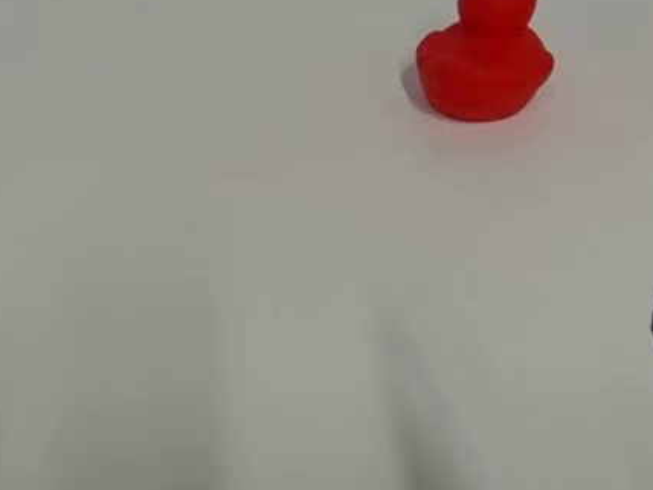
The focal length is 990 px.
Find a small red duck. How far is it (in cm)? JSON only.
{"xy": [484, 58], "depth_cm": 32.0}
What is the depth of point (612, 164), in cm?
30.9
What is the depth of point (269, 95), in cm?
35.4
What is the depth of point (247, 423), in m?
0.238
